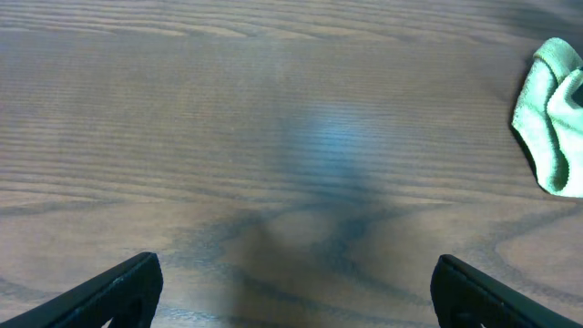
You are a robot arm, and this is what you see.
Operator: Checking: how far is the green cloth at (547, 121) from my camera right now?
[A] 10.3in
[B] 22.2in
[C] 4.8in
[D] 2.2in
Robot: [A]
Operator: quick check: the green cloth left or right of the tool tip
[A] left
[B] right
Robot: [B]
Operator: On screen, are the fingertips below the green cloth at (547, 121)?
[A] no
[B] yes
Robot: [B]
